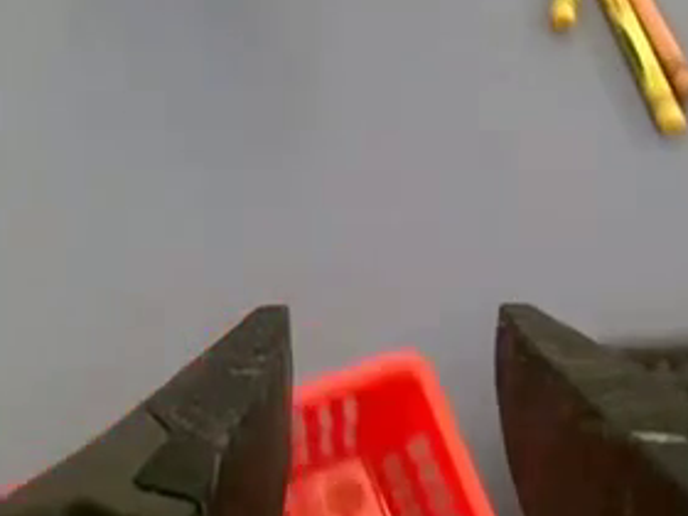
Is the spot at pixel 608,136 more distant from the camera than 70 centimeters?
No.

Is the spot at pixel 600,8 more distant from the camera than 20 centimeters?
Yes.

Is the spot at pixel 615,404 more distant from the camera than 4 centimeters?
Yes.

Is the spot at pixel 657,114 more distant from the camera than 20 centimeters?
Yes.

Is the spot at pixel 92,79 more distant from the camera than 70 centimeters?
No.

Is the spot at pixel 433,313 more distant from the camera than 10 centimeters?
Yes.

